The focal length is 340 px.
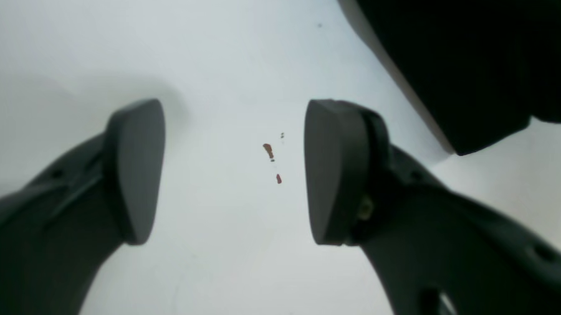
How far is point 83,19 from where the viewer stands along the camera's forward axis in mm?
166

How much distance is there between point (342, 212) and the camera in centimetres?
8.9

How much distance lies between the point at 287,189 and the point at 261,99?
0.052 meters

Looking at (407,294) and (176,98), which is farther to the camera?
(176,98)

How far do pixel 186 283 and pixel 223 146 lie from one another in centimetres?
7.6

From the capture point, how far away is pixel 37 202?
0.063m

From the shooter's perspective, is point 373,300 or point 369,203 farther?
point 373,300

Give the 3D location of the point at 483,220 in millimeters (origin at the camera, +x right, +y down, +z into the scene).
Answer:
(37, 11, 67)

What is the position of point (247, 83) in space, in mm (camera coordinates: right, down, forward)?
(-19, -41, 186)

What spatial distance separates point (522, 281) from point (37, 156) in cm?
19.5

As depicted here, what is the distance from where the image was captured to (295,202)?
0.192m

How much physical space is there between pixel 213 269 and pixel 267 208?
0.044 metres

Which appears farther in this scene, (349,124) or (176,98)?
(176,98)

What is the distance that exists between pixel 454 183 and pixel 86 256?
20.0 centimetres

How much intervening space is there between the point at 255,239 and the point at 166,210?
0.051 metres

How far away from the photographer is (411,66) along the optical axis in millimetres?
204

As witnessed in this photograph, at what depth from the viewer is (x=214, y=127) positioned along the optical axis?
0.182m

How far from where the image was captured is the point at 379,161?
0.282ft

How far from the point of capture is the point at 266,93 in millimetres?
188

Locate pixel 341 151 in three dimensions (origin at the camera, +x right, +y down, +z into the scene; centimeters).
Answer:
(1.5, -0.2, 8.4)

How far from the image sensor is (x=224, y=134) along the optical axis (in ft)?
0.602
